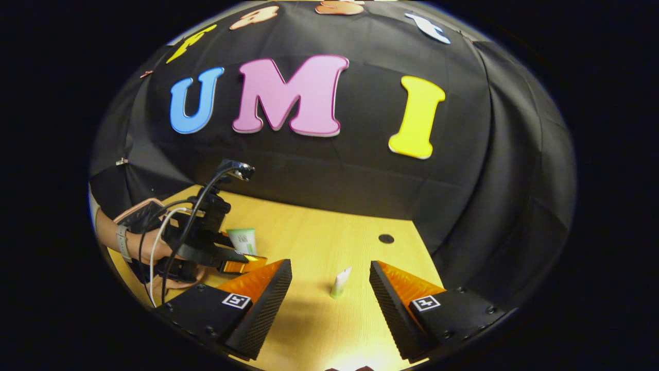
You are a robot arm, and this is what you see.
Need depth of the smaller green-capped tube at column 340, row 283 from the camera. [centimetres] Maybe 26.5 centimetres.
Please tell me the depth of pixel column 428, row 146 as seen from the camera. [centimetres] Roughly 45.4 centimetres.
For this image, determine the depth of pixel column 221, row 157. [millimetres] It's roughly 549 millimetres from the lens.
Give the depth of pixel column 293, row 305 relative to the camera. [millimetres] Maybe 256 millimetres.
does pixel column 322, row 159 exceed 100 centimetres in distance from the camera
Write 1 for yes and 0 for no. 0
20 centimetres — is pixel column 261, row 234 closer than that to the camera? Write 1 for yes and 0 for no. 0
